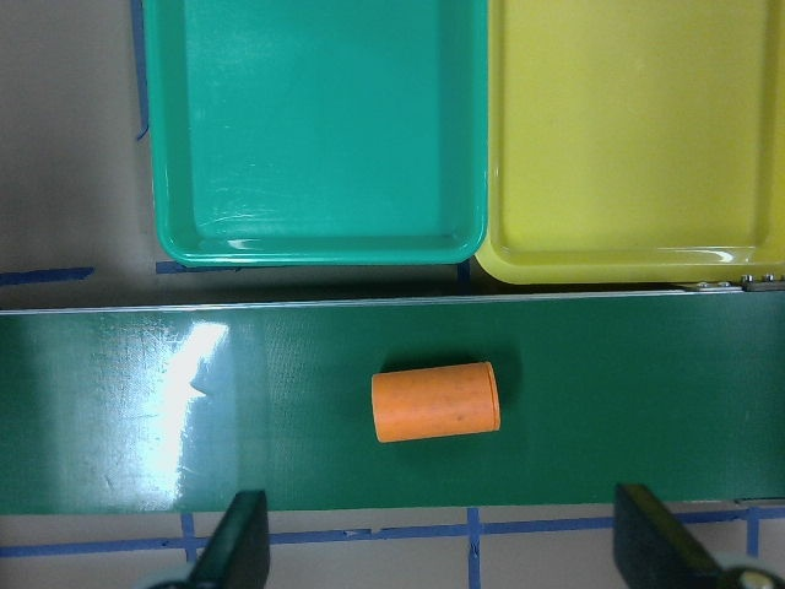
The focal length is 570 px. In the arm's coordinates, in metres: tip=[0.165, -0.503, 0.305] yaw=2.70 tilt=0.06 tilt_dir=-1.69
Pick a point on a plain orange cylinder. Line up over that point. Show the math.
Plain orange cylinder: at (439, 401)
Going straight down, the gripper lands at: (420, 358)
Gap right in the picture: about 0.012 m
Gap up in the picture: about -0.024 m
Picture right, in the arm's axes = (cos(yaw), sin(yaw)) = (cos(2.70), sin(2.70)) = (-0.904, 0.427)
Picture up, in the arm's axes = (-sin(yaw), cos(yaw)) = (-0.427, -0.904)
Move = gap right * picture right + gap up * picture up = 0.012 * (-0.904, 0.427) + (-0.024) * (-0.427, -0.904) = (-0.001, 0.027) m
Target = tip + move = (0.165, -0.503) + (-0.001, 0.027) = (0.164, -0.476) m
Length of the move = sqrt((-0.001)^2 + 0.027^2) = 0.027 m
Lined up before moving (within 0.02 m)? 0.027 >= 0.02, so no
